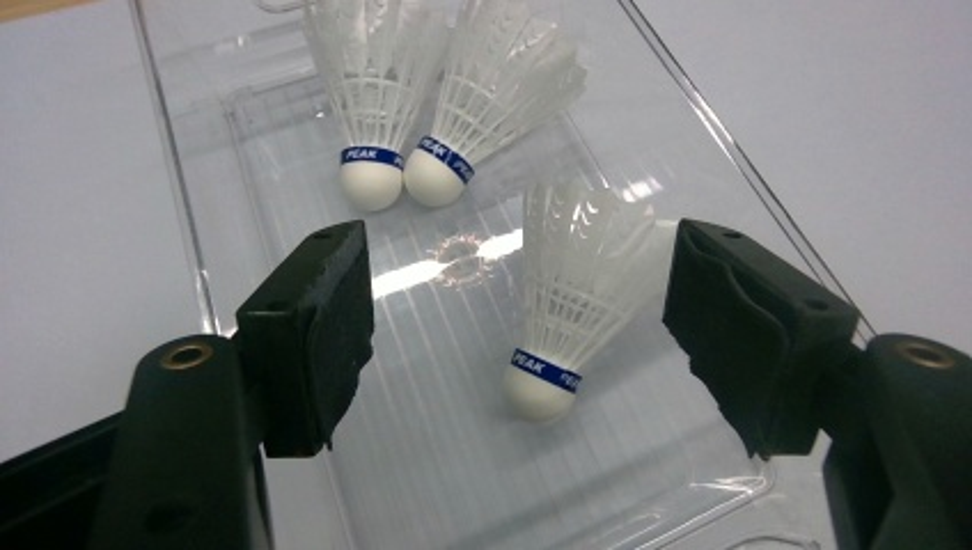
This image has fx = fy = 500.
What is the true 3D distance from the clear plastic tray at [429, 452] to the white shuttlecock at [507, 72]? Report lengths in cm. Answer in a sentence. In the real scene, the clear plastic tray at [429, 452] and the white shuttlecock at [507, 72] are separated by 14.5 cm, point to point.
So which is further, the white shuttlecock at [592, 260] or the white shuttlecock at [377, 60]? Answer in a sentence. Of the white shuttlecock at [592, 260] and the white shuttlecock at [377, 60], the one with the larger depth is the white shuttlecock at [377, 60].
